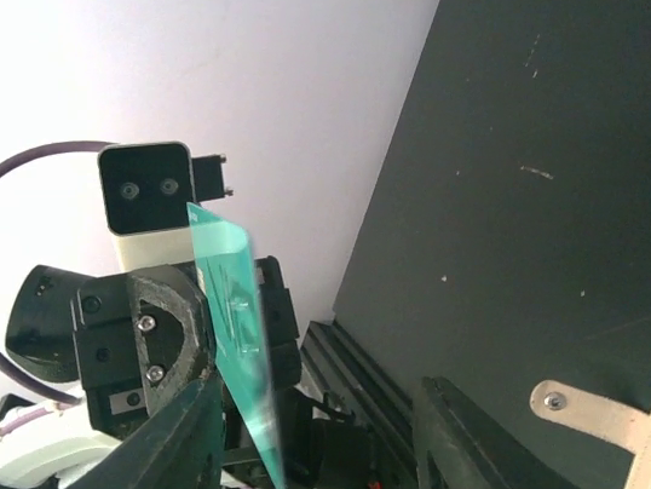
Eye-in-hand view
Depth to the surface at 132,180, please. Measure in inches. 8.4 in, roughly.
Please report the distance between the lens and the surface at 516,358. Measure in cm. Roughly 34.4 cm from the viewpoint.
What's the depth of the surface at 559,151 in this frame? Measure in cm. Roughly 36.5 cm from the viewpoint.
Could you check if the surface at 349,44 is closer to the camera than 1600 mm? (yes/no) yes
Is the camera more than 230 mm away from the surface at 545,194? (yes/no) yes
